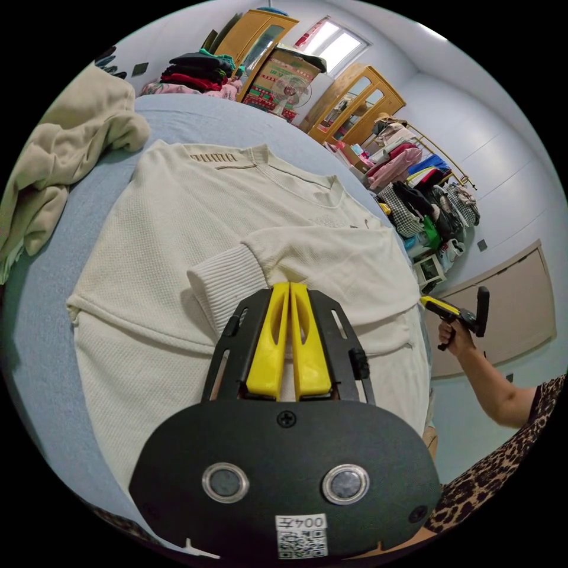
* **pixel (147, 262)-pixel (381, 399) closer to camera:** pixel (147, 262)
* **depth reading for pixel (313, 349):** 3.0 inches
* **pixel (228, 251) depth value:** 5.8 inches
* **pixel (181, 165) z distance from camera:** 6.5 inches
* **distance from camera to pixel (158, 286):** 4.6 inches
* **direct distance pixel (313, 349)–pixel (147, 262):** 5.8 inches
